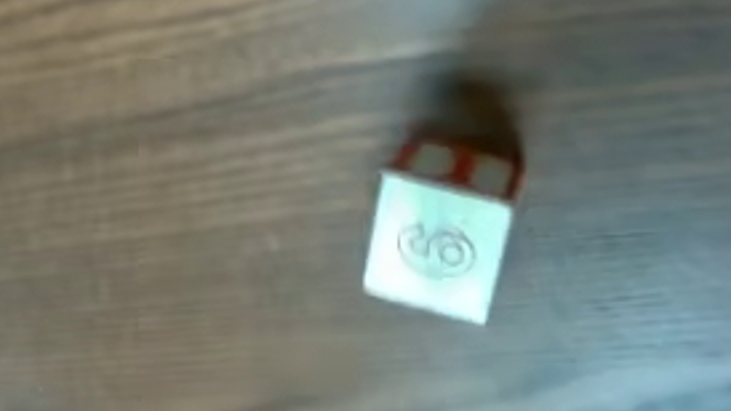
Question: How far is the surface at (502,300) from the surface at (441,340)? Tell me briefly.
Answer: About 2 centimeters.

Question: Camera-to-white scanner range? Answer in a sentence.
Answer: I don't see the white scanner anywhere in the frame.

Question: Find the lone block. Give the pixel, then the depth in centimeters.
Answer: (433,246), 19 centimeters

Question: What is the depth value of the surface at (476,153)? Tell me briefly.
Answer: Approximately 21 centimeters.

